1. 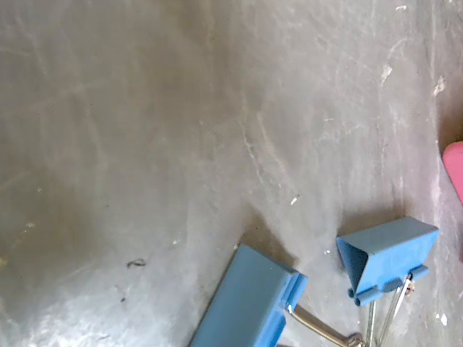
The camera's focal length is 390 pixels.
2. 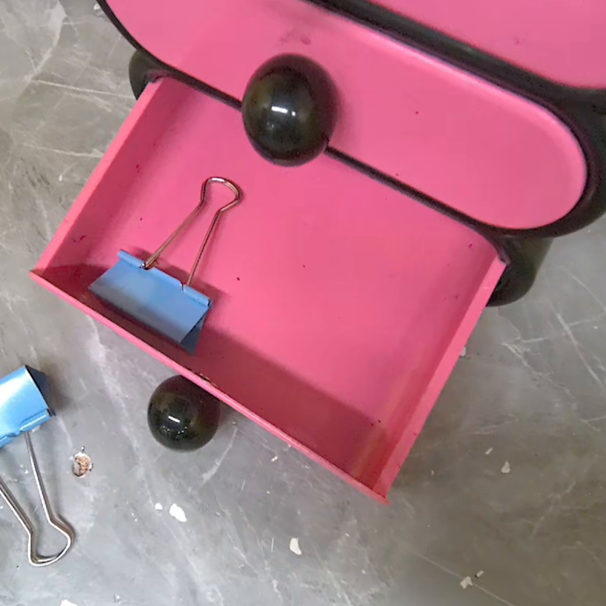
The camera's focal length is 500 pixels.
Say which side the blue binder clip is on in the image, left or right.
left
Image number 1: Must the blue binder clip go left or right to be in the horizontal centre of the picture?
left
